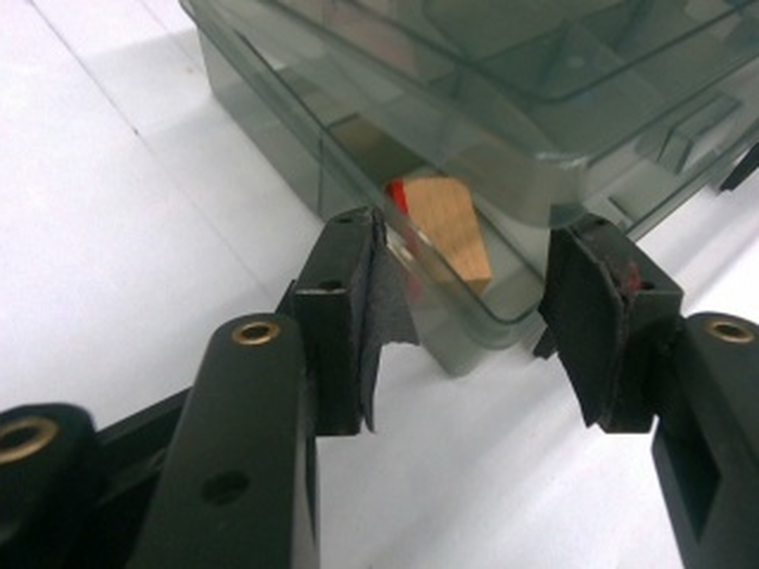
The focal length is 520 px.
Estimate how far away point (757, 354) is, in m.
0.069
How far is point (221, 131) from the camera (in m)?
0.165
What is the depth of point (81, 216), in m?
0.141
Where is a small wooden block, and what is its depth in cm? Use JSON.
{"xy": [432, 200], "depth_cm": 15.1}
